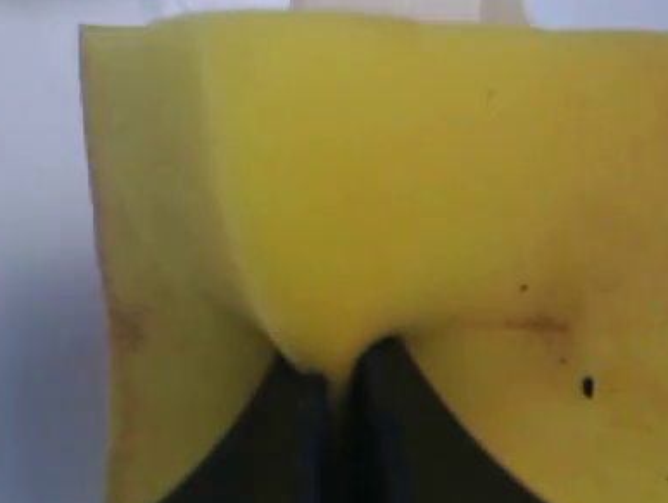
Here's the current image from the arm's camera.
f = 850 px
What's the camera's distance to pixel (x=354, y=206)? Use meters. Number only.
0.121
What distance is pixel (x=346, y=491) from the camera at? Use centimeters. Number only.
11.3
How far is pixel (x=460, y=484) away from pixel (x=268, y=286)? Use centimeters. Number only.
4.6
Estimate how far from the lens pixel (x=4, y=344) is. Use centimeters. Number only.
18.9
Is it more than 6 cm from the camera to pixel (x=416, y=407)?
Yes.
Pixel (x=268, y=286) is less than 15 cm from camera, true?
Yes.
